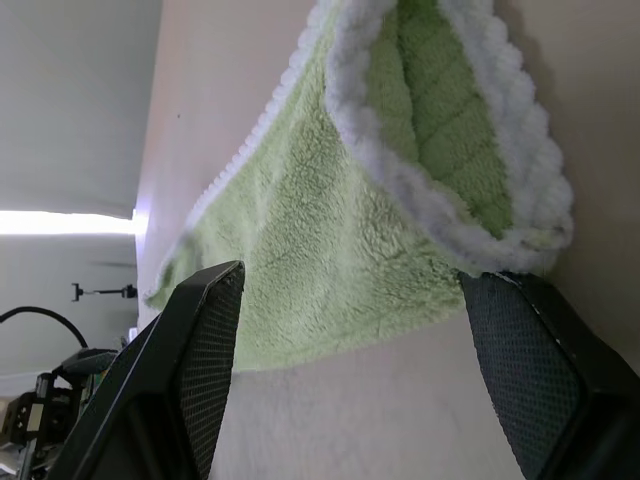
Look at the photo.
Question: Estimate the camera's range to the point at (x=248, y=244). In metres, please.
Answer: 0.181

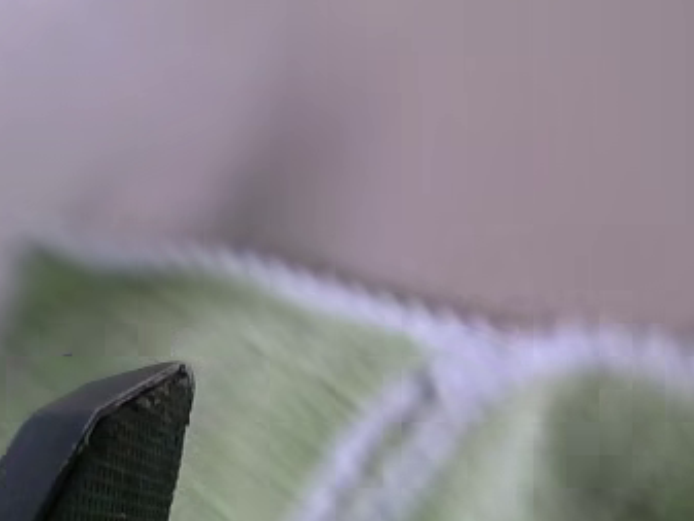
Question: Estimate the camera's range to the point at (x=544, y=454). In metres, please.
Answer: 0.127

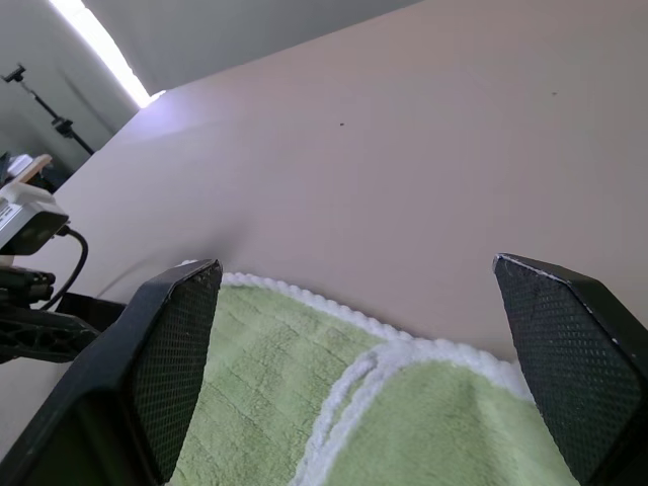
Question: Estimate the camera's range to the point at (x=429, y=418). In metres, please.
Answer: 0.137

